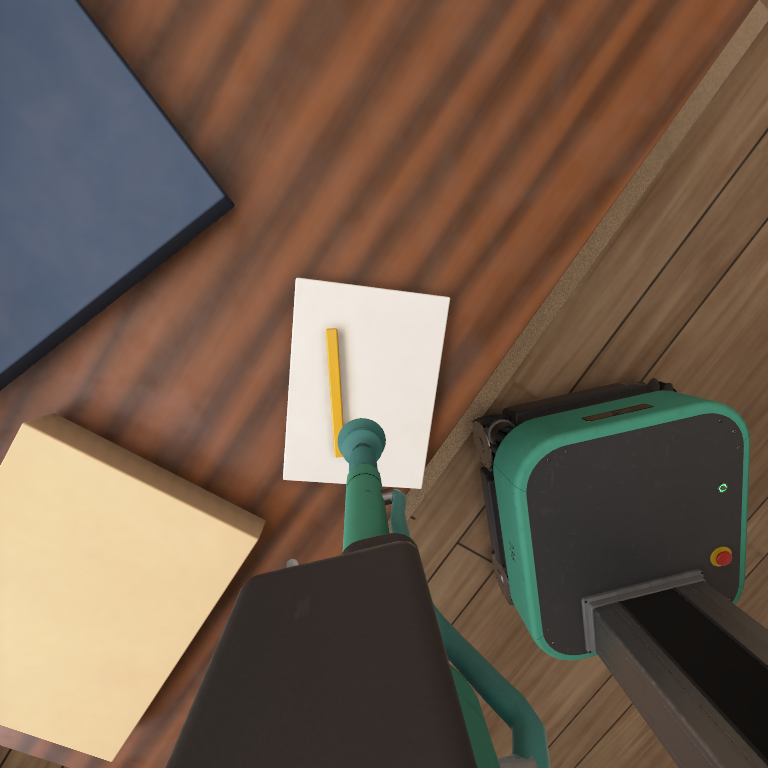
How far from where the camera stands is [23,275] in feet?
0.978

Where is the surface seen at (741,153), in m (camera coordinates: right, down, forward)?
(0.864, -0.557, 0.808)

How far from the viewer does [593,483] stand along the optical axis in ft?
2.144

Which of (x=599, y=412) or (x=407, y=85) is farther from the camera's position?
(x=599, y=412)

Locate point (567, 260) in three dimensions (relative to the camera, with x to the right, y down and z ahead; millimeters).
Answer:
(200, -135, 364)

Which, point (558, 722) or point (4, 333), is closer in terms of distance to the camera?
point (4, 333)

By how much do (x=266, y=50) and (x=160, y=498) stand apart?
1.442 ft

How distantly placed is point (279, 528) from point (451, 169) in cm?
43.8

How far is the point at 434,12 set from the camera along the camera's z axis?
309 millimetres

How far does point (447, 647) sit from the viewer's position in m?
0.080

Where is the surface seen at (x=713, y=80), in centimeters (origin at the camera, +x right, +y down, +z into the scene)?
(74.7, -68.8, 75.7)

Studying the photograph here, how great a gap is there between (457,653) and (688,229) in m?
1.150

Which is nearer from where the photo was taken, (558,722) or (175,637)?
(175,637)

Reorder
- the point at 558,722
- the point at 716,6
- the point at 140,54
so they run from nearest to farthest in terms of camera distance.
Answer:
the point at 140,54 → the point at 716,6 → the point at 558,722

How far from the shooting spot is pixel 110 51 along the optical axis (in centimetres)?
27.1

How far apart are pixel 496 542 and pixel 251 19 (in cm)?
99.0

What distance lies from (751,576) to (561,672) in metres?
0.684

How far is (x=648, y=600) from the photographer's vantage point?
2.241 ft

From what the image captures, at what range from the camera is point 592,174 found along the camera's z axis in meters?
0.349

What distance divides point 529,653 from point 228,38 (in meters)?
1.515

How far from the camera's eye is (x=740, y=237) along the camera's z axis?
2.785 feet

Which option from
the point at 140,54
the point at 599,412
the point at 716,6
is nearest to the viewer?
the point at 140,54

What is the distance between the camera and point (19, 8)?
10.28 inches
